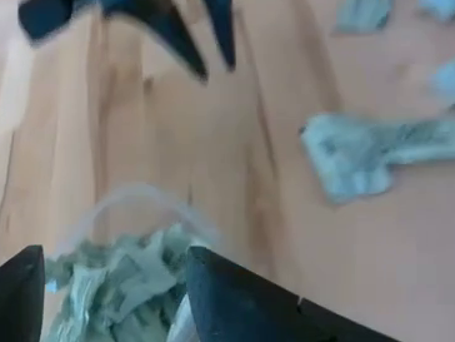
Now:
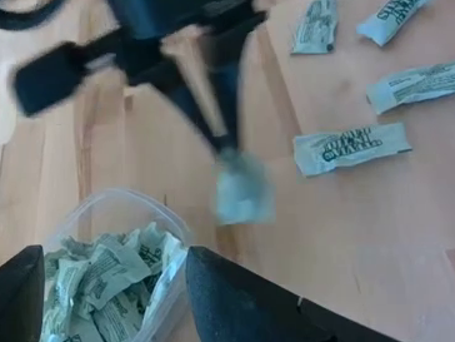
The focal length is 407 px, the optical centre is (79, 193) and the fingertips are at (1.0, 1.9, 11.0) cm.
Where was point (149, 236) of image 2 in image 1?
[174, 239]
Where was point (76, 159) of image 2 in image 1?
[92, 150]
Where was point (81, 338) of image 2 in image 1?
out of view
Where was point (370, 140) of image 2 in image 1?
[432, 137]
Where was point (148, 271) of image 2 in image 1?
[172, 280]
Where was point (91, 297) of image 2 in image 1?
[110, 309]
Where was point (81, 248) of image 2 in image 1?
[98, 252]
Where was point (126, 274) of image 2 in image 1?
[148, 284]
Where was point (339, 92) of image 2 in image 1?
[394, 77]
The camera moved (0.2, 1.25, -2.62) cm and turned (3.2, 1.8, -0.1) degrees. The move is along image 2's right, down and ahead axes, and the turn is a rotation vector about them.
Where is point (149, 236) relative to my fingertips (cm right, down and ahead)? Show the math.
Match in image 1: (174, 239)
Lens distortion: small
With the camera's turn undone = (174, 239) rotated by (-3.2, -1.8, 0.1) degrees = (161, 262)
Shift in y = 262 - 236 = 26 px
Pixels from centre = 262 - 193 = 69 px
Depth = (focal length × move down - pixels from centre × move ahead) / shift = (407 × 1.25 - 69 × (-2.62)) / 26 = (508.75 - (-180.78)) / 26 = 689.53 / 26 = 26.5 cm
Right of the camera = (x - centre x) × depth / focal length = (149 - 79) × 26.5 / 407 = 4.6 cm
Down from the camera = (y - centre y) × depth / focal length = (236 - 193) × 26.5 / 407 = 2.8 cm
Offset = (right, down, depth) - fingertips = (4.6, 2.8, 26.5) - (1.0, 1.9, 11.0) = (3.6, 0.9, 15.5) cm
Between the fingers? no
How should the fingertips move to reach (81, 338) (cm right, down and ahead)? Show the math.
Match in image 1: out of view, so can't triangulate
Depth ≈ 23.2 cm
Right of the camera = (x - centre x) × depth / focal length = (81 - 79) × 23.2 / 407 = 0.1 cm
Down from the camera = (y - centre y) × depth / focal length = (338 - 193) × 23.2 / 407 = 8.3 cm
Offset = (right, down, depth) - fingertips = (0.1, 8.3, 23.2) - (1.0, 1.9, 11.0) = (-0.9, 6.4, 12.2) cm
Between the fingers? no
